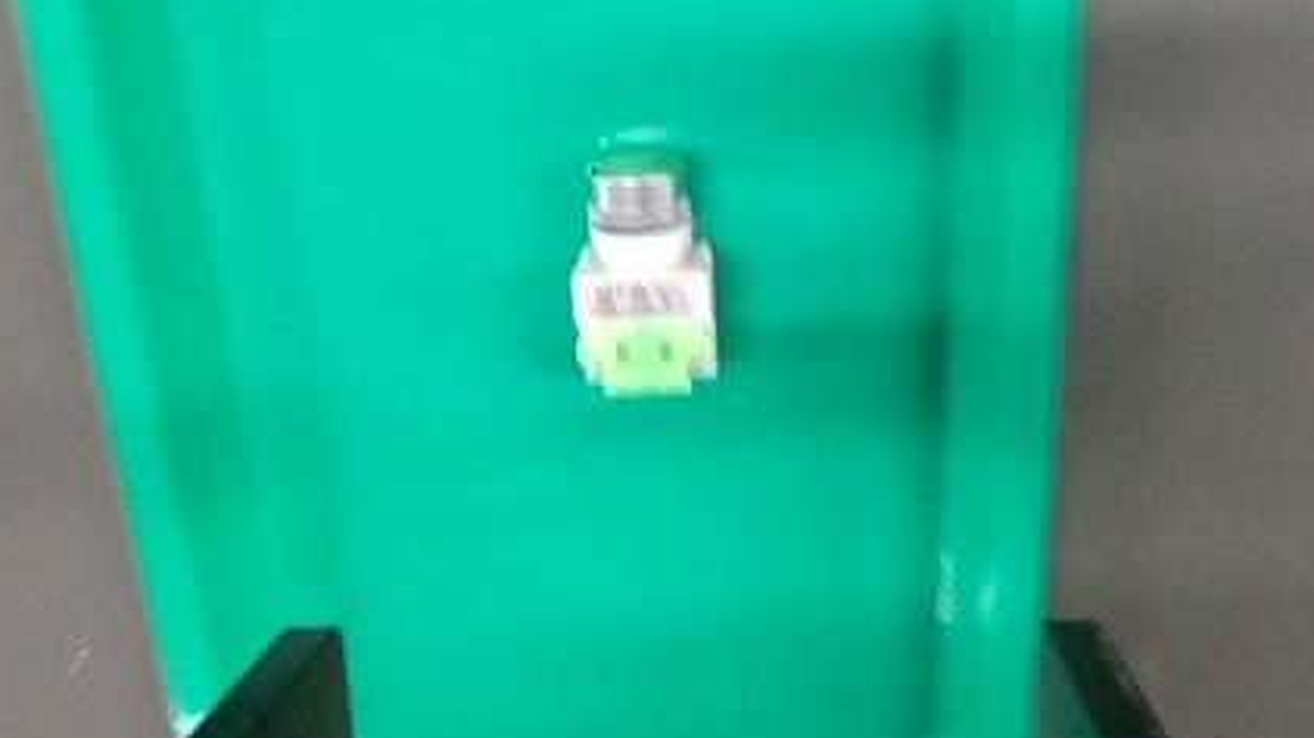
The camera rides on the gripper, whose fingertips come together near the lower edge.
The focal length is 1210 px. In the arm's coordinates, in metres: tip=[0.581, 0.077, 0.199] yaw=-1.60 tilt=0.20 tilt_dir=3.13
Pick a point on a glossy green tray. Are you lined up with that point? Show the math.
Glossy green tray: pixel (98, 297)
Spot straight below the gripper: (736, 270)
Gap right in the picture ≈ -0.171 m
Gap up in the picture ≈ 0.005 m (measured in the arm's xy plane; from this camera angle, the point appears below the landing spot)
Picture right, in the arm's axes = (cos(yaw), sin(yaw)) = (cos(-1.60), sin(-1.60)) = (-0.029, -1.000)
Picture up, in the arm's axes = (-sin(yaw), cos(yaw)) = (1.000, -0.029)
Move = gap right × picture right + gap up × picture up = -0.171 × (-0.029, -1.000) + 0.005 × (1.000, -0.029) = (0.010, 0.171) m
Goal = tip + move = (0.581, 0.077) + (0.010, 0.171) = (0.591, 0.248) m
Length of the move = √(0.010² + 0.171²) = 0.171 m
Lined up (within 0.02 m)? 0.171 ≥ 0.02, so no
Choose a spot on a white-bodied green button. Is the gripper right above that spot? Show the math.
White-bodied green button: pixel (639, 288)
Spot straight below the gripper: (736, 270)
Gap right in the picture ≈ -0.025 m
Gap up in the picture ≈ 0.004 m
Picture right, in the arm's axes = (cos(yaw), sin(yaw)) = (cos(-1.60), sin(-1.60)) = (-0.029, -1.000)
Picture up, in the arm's axes = (-sin(yaw), cos(yaw)) = (1.000, -0.029)
Move = gap right × picture right + gap up × picture up = -0.025 × (-0.029, -1.000) + 0.004 × (1.000, -0.029) = (0.005, 0.025) m
Goal = tip + move = (0.581, 0.077) + (0.005, 0.025) = (0.586, 0.102) m
Length of the move = √(0.005² + 0.025²) = 0.025 m
Lined up (within 0.02 m)? 0.025 ≥ 0.02, so no
